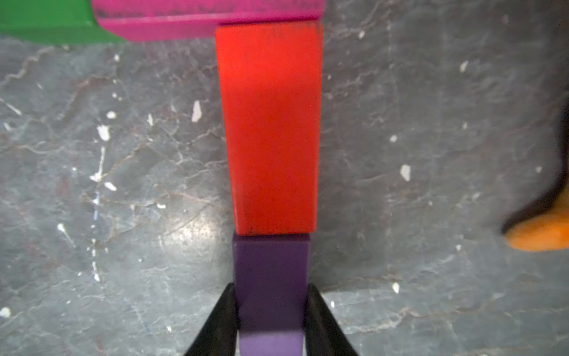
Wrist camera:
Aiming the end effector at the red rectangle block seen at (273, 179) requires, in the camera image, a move up.
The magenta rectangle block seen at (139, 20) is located 4.2 in from the end effector's fingertips.
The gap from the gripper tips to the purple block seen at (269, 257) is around 1.2 in.
